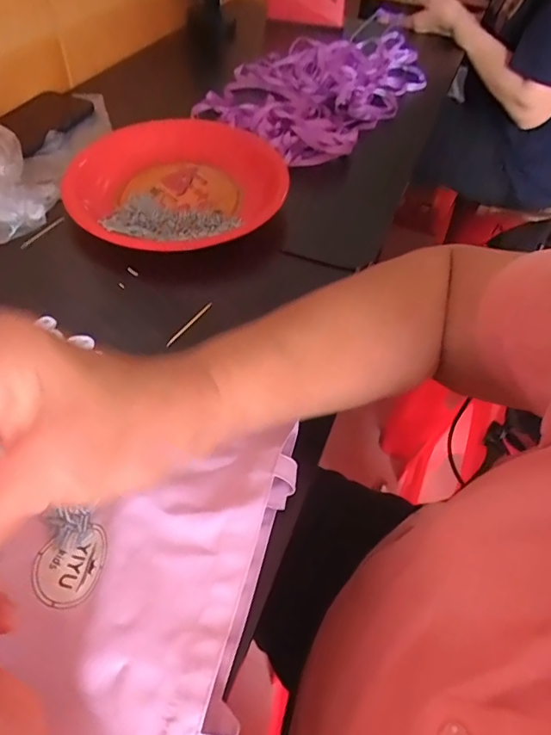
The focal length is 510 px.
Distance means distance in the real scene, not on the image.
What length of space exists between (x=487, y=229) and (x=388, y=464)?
59.1 cm

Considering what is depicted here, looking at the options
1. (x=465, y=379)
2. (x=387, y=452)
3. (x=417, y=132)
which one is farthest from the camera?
(x=387, y=452)

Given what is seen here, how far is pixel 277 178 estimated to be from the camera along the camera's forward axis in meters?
0.533

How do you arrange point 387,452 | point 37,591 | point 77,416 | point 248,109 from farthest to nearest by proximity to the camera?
point 387,452 > point 248,109 > point 37,591 > point 77,416

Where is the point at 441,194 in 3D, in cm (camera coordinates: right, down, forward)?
(36.2, -37.7, 110.5)

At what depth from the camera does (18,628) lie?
274mm

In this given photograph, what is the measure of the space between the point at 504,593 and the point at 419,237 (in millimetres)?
1184

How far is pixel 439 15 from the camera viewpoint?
88.4 cm

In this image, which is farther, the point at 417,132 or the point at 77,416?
the point at 417,132

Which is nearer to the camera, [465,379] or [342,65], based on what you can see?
[465,379]

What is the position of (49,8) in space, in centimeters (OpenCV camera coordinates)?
(-29.2, -46.4, 65.4)

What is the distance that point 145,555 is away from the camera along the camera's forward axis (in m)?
0.285

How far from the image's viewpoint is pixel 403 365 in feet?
1.007

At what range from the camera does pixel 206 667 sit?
248 mm

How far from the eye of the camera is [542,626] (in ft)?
0.661

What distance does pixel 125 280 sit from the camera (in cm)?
46.4

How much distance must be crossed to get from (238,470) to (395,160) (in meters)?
0.921

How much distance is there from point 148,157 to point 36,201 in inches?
5.08

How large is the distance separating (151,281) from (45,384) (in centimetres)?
32.0

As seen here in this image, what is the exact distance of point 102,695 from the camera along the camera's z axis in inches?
9.63

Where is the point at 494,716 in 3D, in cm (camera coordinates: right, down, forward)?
(8.7, 13.9, 20.1)

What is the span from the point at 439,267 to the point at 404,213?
0.949 metres

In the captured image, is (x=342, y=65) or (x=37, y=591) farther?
(x=342, y=65)
